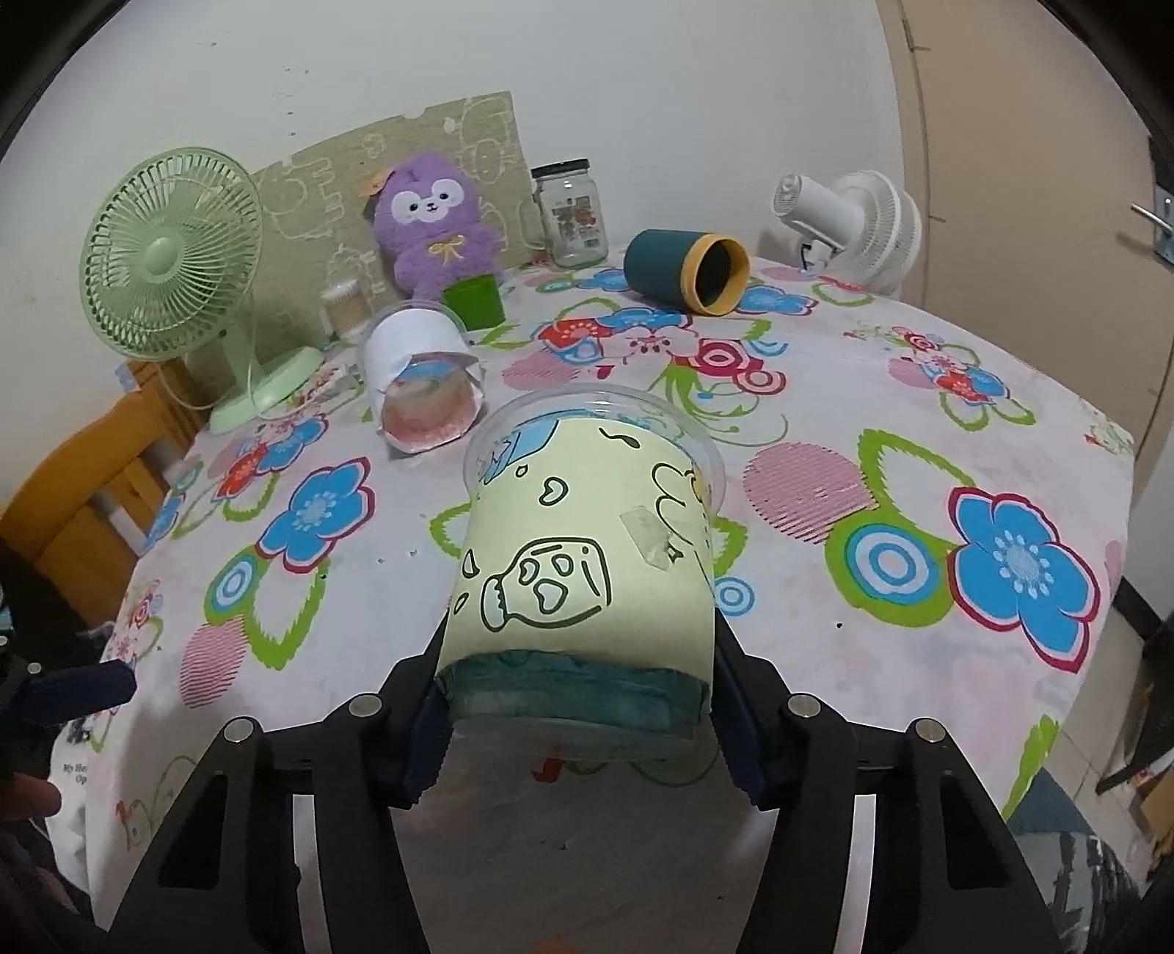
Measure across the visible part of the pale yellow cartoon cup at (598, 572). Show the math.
True size ~ 5.2 cm
Edges: (461, 556), (711, 586)
Apparent size = sqrt((711 - 461)**2 + (586 - 556)**2) = 252 px
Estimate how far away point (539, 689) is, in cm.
7.4
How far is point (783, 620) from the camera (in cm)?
13.0
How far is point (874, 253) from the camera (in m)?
0.560
